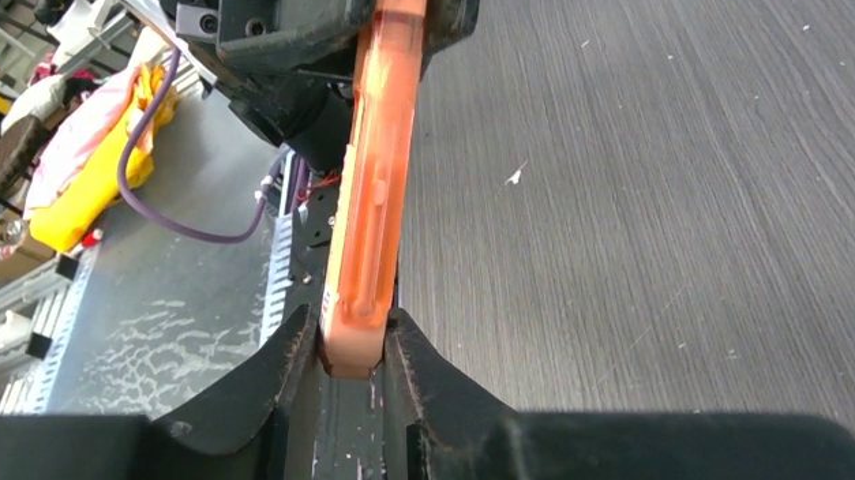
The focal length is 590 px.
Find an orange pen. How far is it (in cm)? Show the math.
Pixel: (389, 66)
Opposite edges: (351, 141), (409, 148)
Apparent span = sqrt((409 - 351)^2 + (148 - 141)^2) = 58 px
Actual span: about 1.1 cm
Depth = focal length * actual span / apparent span = 590 * 1.1 / 58 = 11.2 cm
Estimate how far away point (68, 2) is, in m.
1.328
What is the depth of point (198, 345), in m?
0.548
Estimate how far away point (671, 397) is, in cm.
29.3
